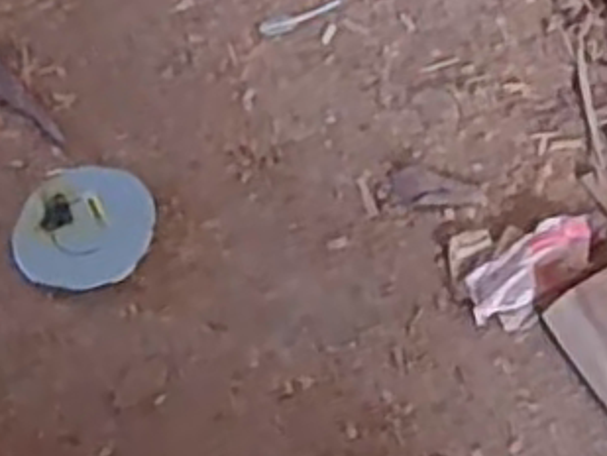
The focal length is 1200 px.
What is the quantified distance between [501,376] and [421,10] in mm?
333

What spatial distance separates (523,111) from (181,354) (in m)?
0.34

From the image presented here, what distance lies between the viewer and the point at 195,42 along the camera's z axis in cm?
102.2

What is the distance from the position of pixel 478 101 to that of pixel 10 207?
0.39m

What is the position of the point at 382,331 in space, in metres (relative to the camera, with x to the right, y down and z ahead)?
(0.059, 0.078, 0.896)

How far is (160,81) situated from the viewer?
100.4cm

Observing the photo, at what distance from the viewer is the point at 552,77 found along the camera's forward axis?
996 millimetres

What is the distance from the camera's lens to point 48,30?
40.59 inches

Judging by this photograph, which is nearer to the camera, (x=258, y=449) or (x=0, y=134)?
(x=258, y=449)

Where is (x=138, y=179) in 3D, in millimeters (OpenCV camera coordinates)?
(-131, -38, 955)

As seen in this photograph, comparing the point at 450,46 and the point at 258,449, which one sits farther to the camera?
the point at 450,46

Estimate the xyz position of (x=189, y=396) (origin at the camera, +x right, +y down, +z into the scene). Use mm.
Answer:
(-83, 123, 872)

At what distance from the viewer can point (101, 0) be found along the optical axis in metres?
1.05

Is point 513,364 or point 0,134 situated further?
point 0,134

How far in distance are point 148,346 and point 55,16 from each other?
321 mm

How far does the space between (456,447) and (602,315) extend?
0.14m

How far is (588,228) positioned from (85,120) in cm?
41.2

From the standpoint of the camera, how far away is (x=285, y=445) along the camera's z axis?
0.86m

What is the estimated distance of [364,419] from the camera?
34.21 inches

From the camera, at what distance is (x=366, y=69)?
1.00 m

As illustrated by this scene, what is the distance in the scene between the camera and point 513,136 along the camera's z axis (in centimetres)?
96.6
